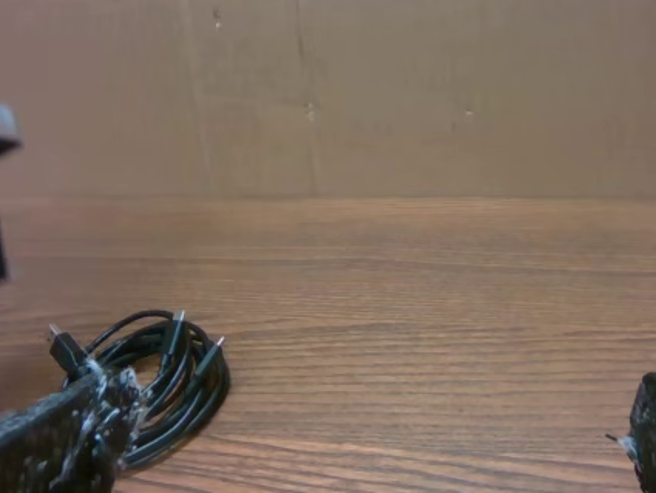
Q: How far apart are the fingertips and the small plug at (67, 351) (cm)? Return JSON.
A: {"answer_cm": 32.4}
